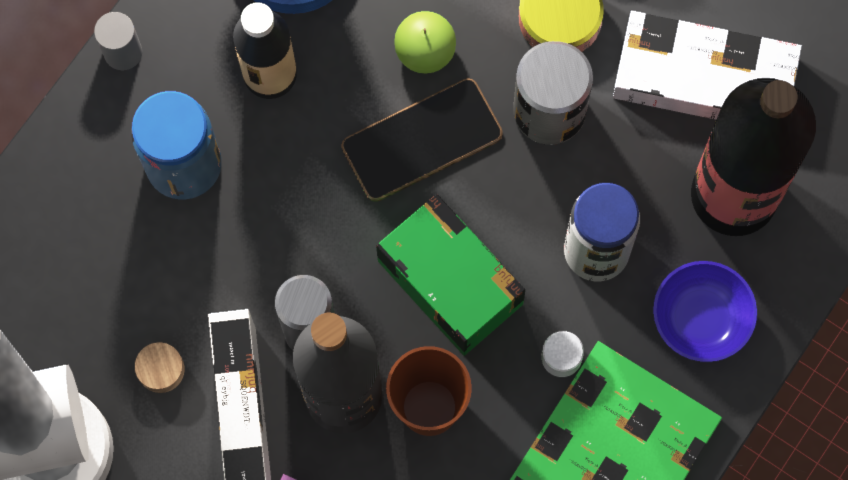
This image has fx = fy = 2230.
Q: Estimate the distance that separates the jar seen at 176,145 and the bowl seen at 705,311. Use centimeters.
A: 54 cm
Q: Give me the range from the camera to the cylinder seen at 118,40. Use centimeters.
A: 221 cm
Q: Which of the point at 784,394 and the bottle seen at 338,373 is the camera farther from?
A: the point at 784,394
